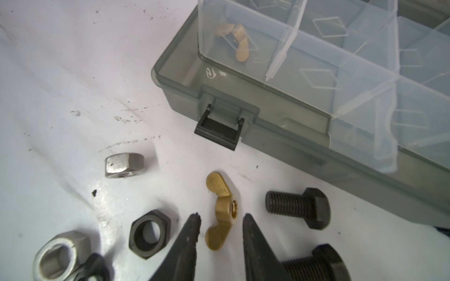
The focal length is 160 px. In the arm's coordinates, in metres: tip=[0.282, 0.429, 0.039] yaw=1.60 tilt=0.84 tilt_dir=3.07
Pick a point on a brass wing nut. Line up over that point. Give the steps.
Brass wing nut: pixel (223, 209)
Where the gripper would land: (214, 218)
Gap right in the picture ≈ 0.005 m
Gap up in the picture ≈ 0.006 m
Picture right, in the arm's axes = (cos(yaw), sin(yaw)) = (cos(1.60), sin(1.60)) = (-0.029, 1.000)
Picture up, in the arm's axes = (-sin(yaw), cos(yaw)) = (-1.000, -0.029)
Move = gap right · picture right + gap up · picture up = 0.005 · (-0.029, 1.000) + 0.006 · (-1.000, -0.029) = (-0.006, 0.005) m
Target = tip + move = (0.282, 0.429) + (-0.006, 0.005) = (0.276, 0.434) m
Distance to move = √((-0.006)² + 0.005²) = 0.008 m
Lined up to begin with (within 0.02 m)? 0.008 < 0.02, so yes
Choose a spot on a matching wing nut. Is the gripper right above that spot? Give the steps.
Matching wing nut: pixel (242, 51)
Where the gripper would land: (214, 218)
Gap right in the picture ≈ 0.022 m
Gap up in the picture ≈ 0.121 m
Picture right, in the arm's axes = (cos(yaw), sin(yaw)) = (cos(1.60), sin(1.60)) = (-0.029, 1.000)
Picture up, in the arm's axes = (-sin(yaw), cos(yaw)) = (-1.000, -0.029)
Move = gap right · picture right + gap up · picture up = 0.022 · (-0.029, 1.000) + 0.121 · (-1.000, -0.029) = (-0.122, 0.018) m
Target = tip + move = (0.282, 0.429) + (-0.122, 0.018) = (0.160, 0.447) m
Distance to move = √((-0.122)² + 0.018²) = 0.123 m
Lined up (within 0.02 m)? 0.123 ≥ 0.02, so no
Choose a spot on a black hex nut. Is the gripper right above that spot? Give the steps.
Black hex nut: pixel (149, 233)
Where the gripper would land: (214, 218)
Gap right in the picture ≈ -0.045 m
Gap up in the picture ≈ -0.010 m
Picture right, in the arm's axes = (cos(yaw), sin(yaw)) = (cos(1.60), sin(1.60)) = (-0.029, 1.000)
Picture up, in the arm's axes = (-sin(yaw), cos(yaw)) = (-1.000, -0.029)
Move = gap right · picture right + gap up · picture up = -0.045 · (-0.029, 1.000) + (-0.010) · (-1.000, -0.029) = (0.011, -0.045) m
Target = tip + move = (0.282, 0.429) + (0.011, -0.045) = (0.293, 0.384) m
Distance to move = √(0.011² + (-0.045)²) = 0.046 m
Lined up (within 0.02 m)? 0.046 ≥ 0.02, so no
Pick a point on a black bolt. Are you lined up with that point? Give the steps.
Black bolt: pixel (299, 206)
Where the gripper would land: (214, 218)
Gap right in the picture ≈ 0.061 m
Gap up in the picture ≈ 0.006 m
Picture right, in the arm's axes = (cos(yaw), sin(yaw)) = (cos(1.60), sin(1.60)) = (-0.029, 1.000)
Picture up, in the arm's axes = (-sin(yaw), cos(yaw)) = (-1.000, -0.029)
Move = gap right · picture right + gap up · picture up = 0.061 · (-0.029, 1.000) + 0.006 · (-1.000, -0.029) = (-0.008, 0.061) m
Target = tip + move = (0.282, 0.429) + (-0.008, 0.061) = (0.274, 0.490) m
Distance to move = √((-0.008)² + 0.061²) = 0.062 m
Lined up (within 0.02 m)? 0.062 ≥ 0.02, so no
